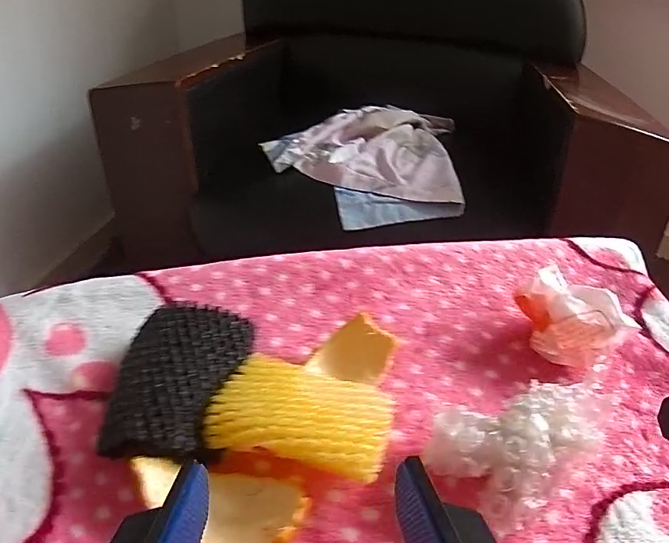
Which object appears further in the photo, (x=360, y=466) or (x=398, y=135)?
(x=398, y=135)

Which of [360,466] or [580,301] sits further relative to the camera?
[580,301]

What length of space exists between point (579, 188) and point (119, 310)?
0.575 meters

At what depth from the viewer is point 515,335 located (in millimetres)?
290

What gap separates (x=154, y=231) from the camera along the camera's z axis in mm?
823

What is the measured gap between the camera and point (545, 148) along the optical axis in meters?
0.684

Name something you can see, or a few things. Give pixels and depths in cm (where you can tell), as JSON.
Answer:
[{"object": "cloth", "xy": [371, 155], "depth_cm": 78.6}, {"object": "bubble wrap", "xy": [510, 436], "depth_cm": 18.9}, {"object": "yellow foam net", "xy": [300, 421]}, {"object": "black foam net", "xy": [175, 383]}, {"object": "crumpled plastic bag", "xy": [574, 320], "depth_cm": 25.2}, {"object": "black armchair", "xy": [409, 79], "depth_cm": 101.4}]

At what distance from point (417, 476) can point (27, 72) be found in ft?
3.897

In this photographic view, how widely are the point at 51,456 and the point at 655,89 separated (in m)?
1.467

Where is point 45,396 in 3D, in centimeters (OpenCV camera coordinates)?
(-17.2, 6.9, 24.1)

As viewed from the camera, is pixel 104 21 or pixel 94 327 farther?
pixel 104 21

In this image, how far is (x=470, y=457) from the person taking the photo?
0.186 meters

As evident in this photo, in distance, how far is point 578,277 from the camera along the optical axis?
0.338 metres

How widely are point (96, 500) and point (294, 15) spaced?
112.5cm

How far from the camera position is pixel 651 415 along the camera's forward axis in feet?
0.780

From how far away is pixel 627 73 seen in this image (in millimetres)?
1049

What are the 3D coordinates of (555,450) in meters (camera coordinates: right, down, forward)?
(0.101, 0.076, 0.188)

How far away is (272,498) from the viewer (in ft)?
0.628
